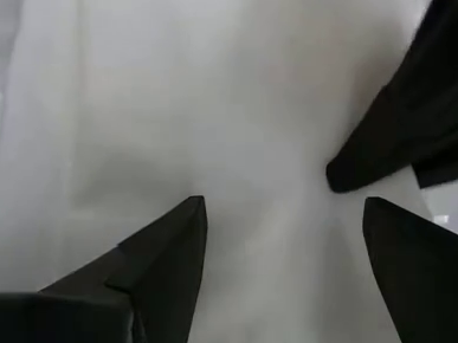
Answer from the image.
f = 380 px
Operator: Approach-axis distance from fingertips to the white fabric at pixel (212, 44), please. Use a full sentence.
Robot: The approach-axis offset between the TCP and the white fabric at pixel (212, 44) is 5.8cm.
Operator: Lateral shift needed to align the end effector with the white fabric at pixel (212, 44)? Use a full sentence.
Robot: Compared with the fingertips, the white fabric at pixel (212, 44) sits off to the side by 2.4cm left.
Operator: Which direction along the image's vertical axis must the gripper shift to point at the white fabric at pixel (212, 44)? Use a full sentence.
Robot: Judging by the wrist camera, the tool tip reaches alignment with the white fabric at pixel (212, 44) by moving up.
